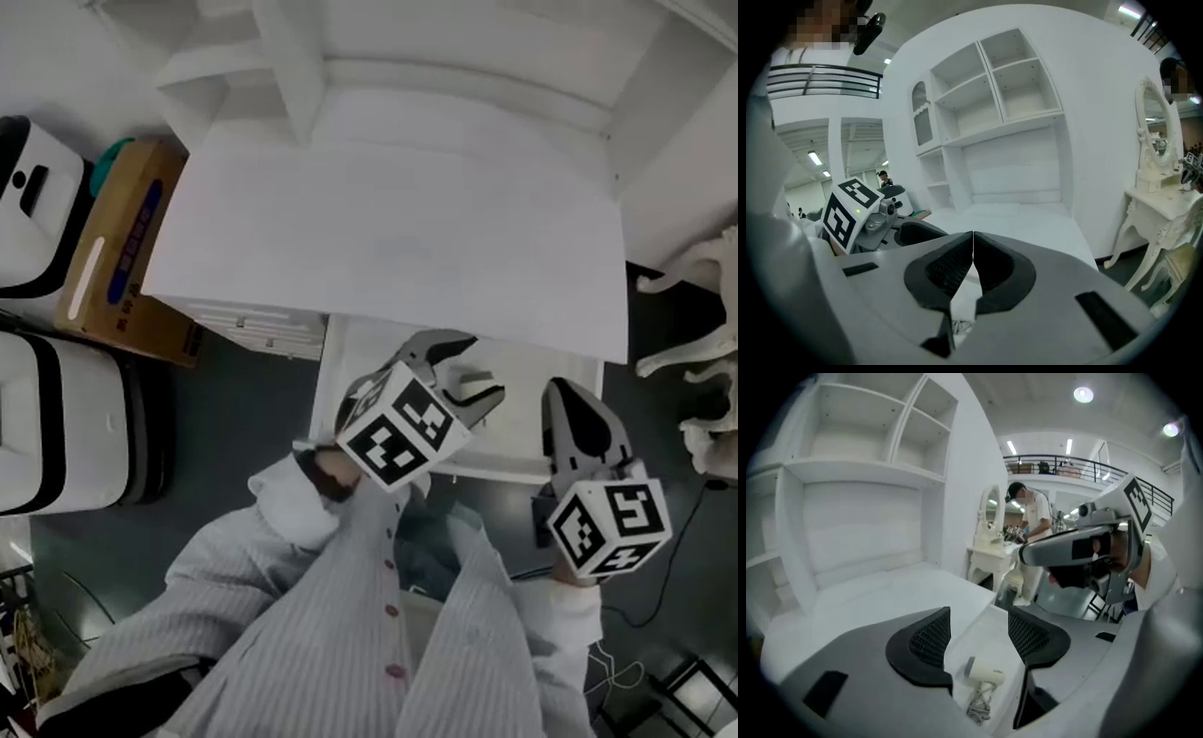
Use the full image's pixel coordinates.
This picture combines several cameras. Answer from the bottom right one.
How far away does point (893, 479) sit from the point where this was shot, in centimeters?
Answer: 39.5 cm
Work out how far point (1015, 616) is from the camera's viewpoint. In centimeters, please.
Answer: 7.5 cm
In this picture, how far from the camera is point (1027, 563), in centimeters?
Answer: 12.3 cm
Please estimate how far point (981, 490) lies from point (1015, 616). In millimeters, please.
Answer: 1499 mm
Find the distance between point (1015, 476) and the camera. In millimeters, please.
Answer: 3124 mm
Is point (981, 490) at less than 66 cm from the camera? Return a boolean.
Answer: False
